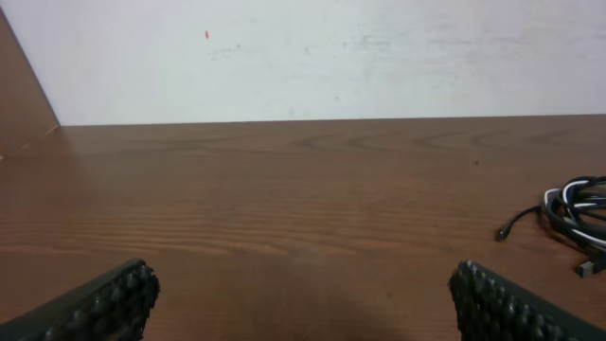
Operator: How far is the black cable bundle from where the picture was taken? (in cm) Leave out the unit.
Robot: 33
